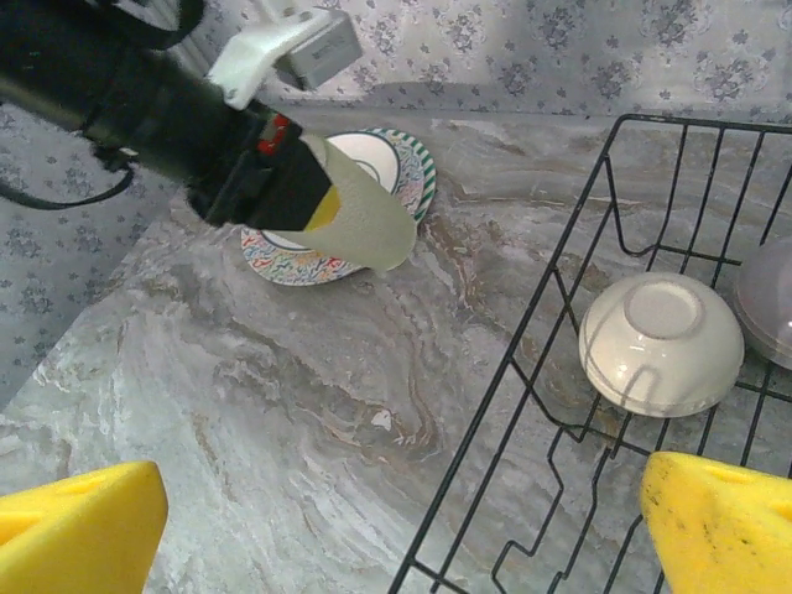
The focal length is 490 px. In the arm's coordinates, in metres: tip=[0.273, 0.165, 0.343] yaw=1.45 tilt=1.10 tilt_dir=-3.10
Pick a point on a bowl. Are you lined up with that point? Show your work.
Bowl: pixel (661, 349)
Where the gripper would land if lowered straight down: below the image
Offset right in the image ~ 0.110 m
Offset up in the image ~ 0.134 m
Image right, in the arm's axes = (cos(yaw), sin(yaw)) = (cos(1.45), sin(1.45)) = (0.121, 0.993)
Image up, in the arm's axes = (-sin(yaw), cos(yaw)) = (-0.993, 0.121)
Move = offset right * image right + offset up * image up = 0.110 * (0.121, 0.993) + 0.134 * (-0.993, 0.121) = (-0.120, 0.125) m
New position = tip + move = (0.273, 0.165) + (-0.120, 0.125) = (0.153, 0.290) m
Distance to move = sqrt((-0.120)**2 + 0.125**2) = 0.173 m
Lined up (within 0.02 m)? 0.173 >= 0.02, so no
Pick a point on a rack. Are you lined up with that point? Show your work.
Rack: pixel (694, 234)
Where the gripper would land if lowered straight down: below the image
Offset right in the image ~ 0.187 m
Offset up in the image ~ 0.272 m
Image right, in the arm's axes = (cos(yaw), sin(yaw)) = (cos(1.45), sin(1.45)) = (0.121, 0.993)
Image up, in the arm's axes = (-sin(yaw), cos(yaw)) = (-0.993, 0.121)
Move = offset right * image right + offset up * image up = 0.187 * (0.121, 0.993) + 0.272 * (-0.993, 0.121) = (-0.247, 0.219) m
New position = tip + move = (0.273, 0.165) + (-0.247, 0.219) = (0.026, 0.384) m
Distance to move = sqrt((-0.247)**2 + 0.219**2) = 0.330 m
Lined up (within 0.02 m)? 0.330 >= 0.02, so no
